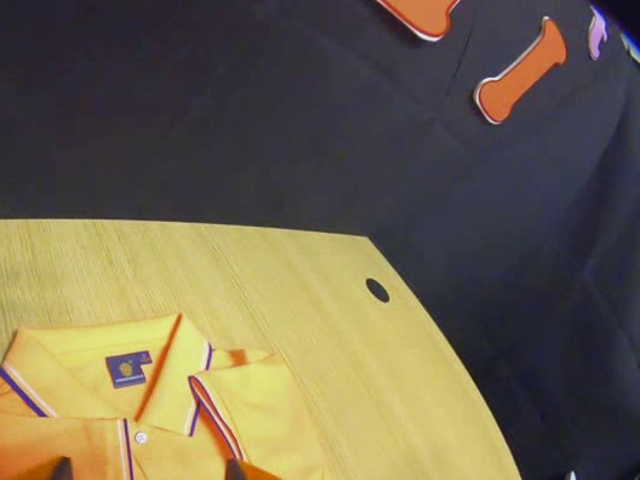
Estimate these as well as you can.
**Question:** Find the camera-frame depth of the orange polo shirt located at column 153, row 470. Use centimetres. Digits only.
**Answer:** 21

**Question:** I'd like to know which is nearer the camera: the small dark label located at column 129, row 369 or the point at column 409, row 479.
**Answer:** small dark label located at column 129, row 369

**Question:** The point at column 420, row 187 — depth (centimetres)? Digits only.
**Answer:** 66

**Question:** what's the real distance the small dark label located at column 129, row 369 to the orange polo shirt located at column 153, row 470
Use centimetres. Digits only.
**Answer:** 10

